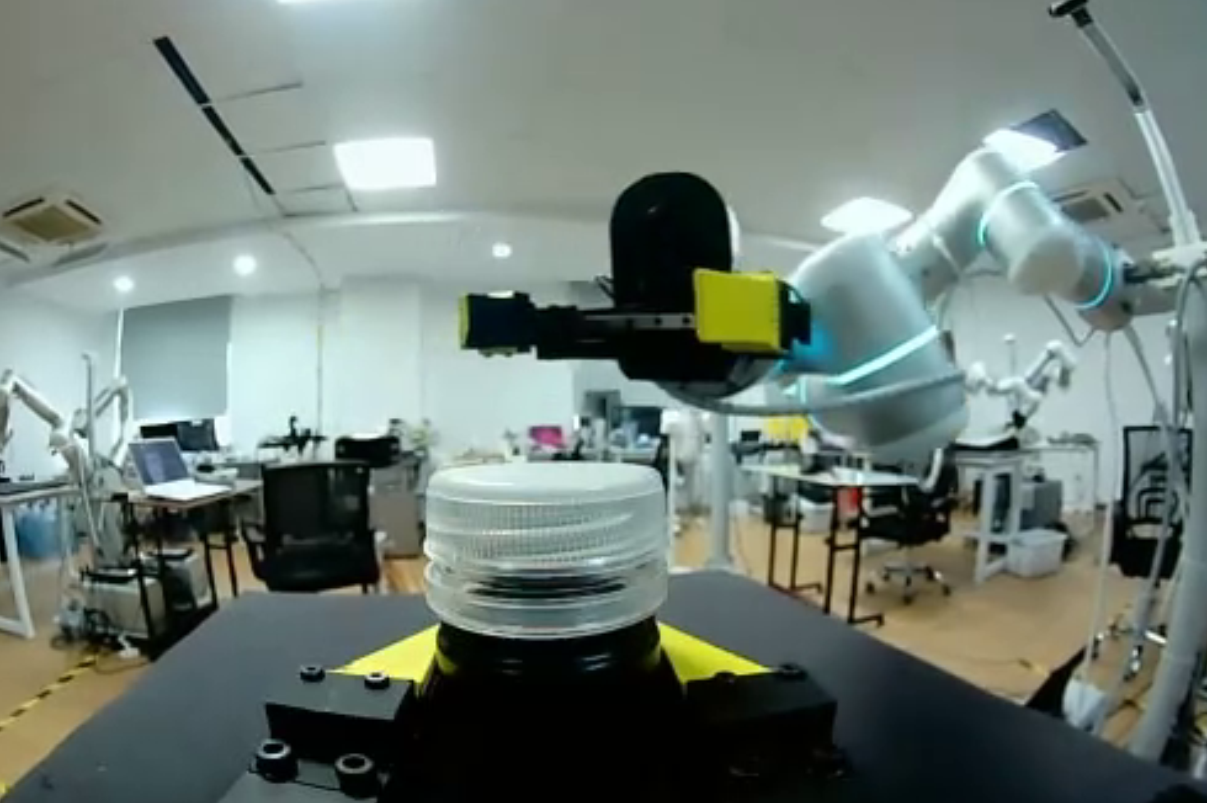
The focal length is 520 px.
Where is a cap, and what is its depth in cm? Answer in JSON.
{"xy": [550, 548], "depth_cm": 8.3}
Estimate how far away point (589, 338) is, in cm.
26.9
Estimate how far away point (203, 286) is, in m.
3.948
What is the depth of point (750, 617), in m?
0.553
